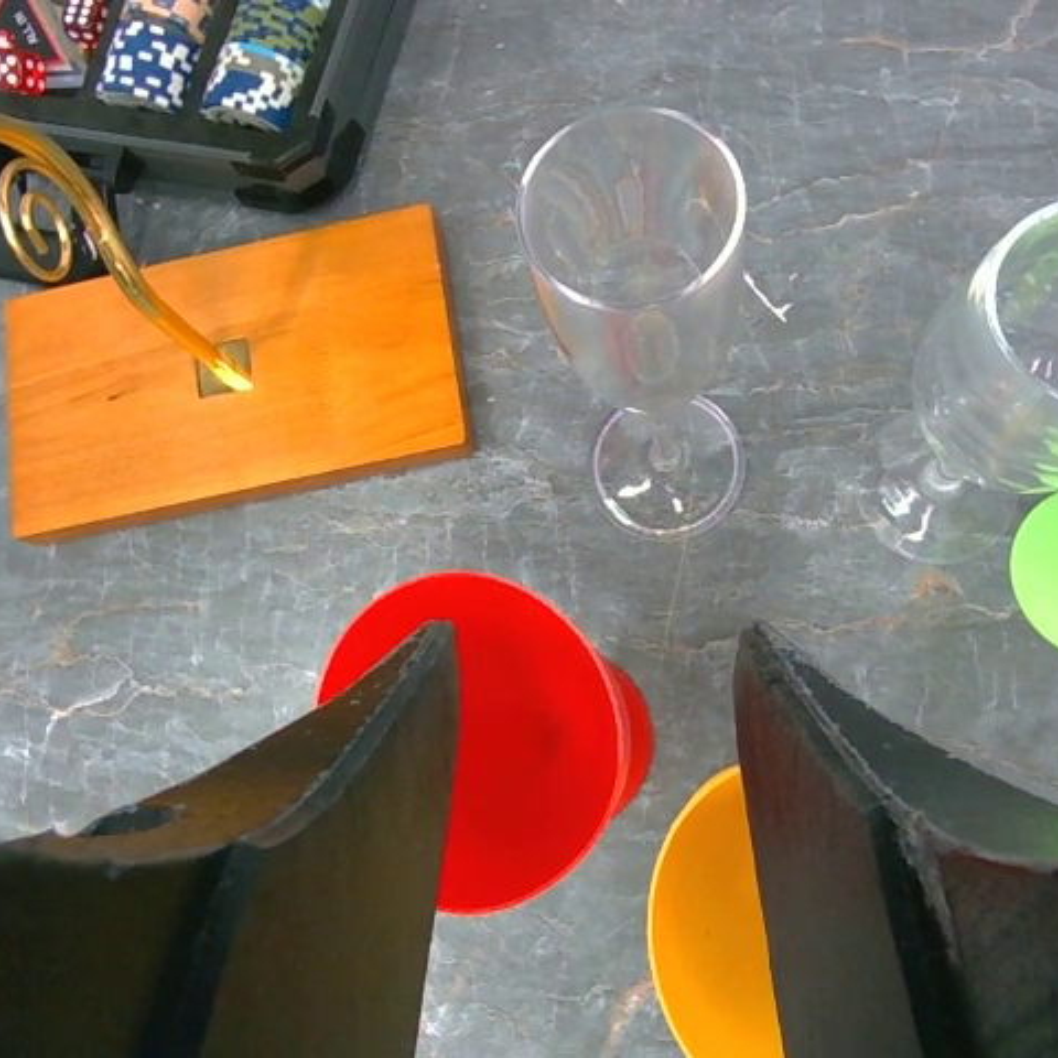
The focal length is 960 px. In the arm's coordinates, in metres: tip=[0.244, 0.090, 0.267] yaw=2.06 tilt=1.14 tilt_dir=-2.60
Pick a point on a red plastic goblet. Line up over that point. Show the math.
Red plastic goblet: at (547, 739)
Going straight down, the gripper lands at: (664, 721)
Gap right in the picture ≈ -0.024 m
Gap up in the picture ≈ -0.012 m
Picture right, in the arm's axes = (cos(yaw), sin(yaw)) = (cos(2.06), sin(2.06)) = (-0.470, 0.883)
Picture up, in the arm's axes = (-sin(yaw), cos(yaw)) = (-0.883, -0.470)
Move = gap right * picture right + gap up * picture up = -0.024 * (-0.470, 0.883) + (-0.012) * (-0.883, -0.470) = (0.022, -0.016) m
Goal = tip + move = (0.244, 0.090) + (0.022, -0.016) = (0.266, 0.074) m
Distance to move = sqrt(0.022^2 + (-0.016)^2) = 0.027 m
Lined up to begin with (within 0.02 m)? 0.027 >= 0.02, so no
